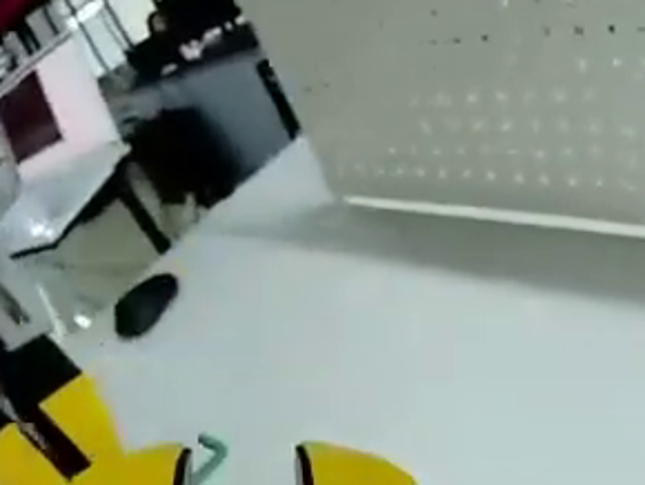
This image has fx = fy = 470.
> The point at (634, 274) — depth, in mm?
about 314 millimetres
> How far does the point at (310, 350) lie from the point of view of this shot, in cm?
about 39.4 centimetres
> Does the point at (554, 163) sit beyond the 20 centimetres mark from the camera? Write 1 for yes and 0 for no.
1
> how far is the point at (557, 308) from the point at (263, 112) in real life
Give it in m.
about 2.232 metres
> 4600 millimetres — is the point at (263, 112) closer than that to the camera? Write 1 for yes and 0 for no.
1
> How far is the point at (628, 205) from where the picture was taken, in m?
about 0.333 metres
